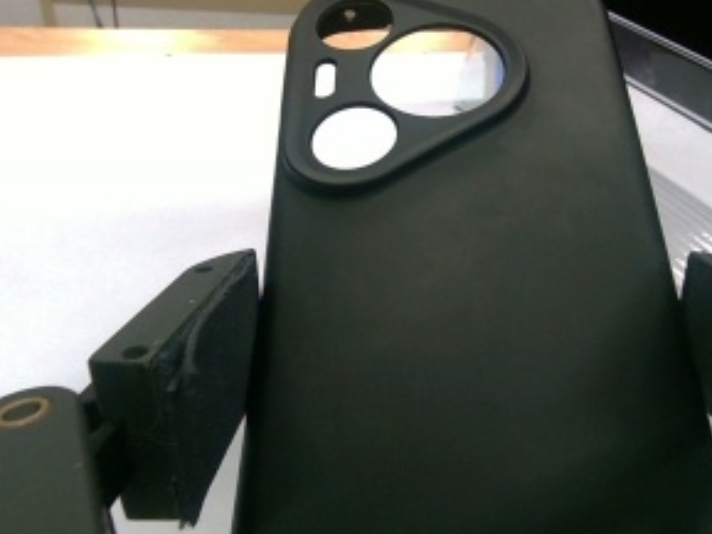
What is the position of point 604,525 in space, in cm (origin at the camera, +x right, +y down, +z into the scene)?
(3.3, 3.4, 6.6)

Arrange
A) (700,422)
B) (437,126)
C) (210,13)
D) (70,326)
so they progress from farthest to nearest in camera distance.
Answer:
1. (210,13)
2. (70,326)
3. (437,126)
4. (700,422)

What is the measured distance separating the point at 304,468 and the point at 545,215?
2.24 inches

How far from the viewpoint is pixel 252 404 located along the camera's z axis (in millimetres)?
83

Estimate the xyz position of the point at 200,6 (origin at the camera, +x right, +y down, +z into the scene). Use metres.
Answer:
(-0.397, -0.677, 1.442)

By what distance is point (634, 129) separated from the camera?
98mm

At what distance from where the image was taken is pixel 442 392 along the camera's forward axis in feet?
0.254

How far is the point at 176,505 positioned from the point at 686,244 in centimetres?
29.3

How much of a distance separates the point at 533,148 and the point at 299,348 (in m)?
0.056

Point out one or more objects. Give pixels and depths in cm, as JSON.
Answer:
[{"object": "phone case", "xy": [471, 323], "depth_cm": 8.2}]

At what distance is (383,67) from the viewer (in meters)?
0.396

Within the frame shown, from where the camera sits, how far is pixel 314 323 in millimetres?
85

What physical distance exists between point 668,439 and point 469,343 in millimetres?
31

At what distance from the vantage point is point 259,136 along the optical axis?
297mm

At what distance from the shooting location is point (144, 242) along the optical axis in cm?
22.2

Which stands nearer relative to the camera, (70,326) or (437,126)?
(437,126)

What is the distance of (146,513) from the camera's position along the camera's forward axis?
6.9 centimetres

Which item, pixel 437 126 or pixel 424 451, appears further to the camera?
pixel 437 126
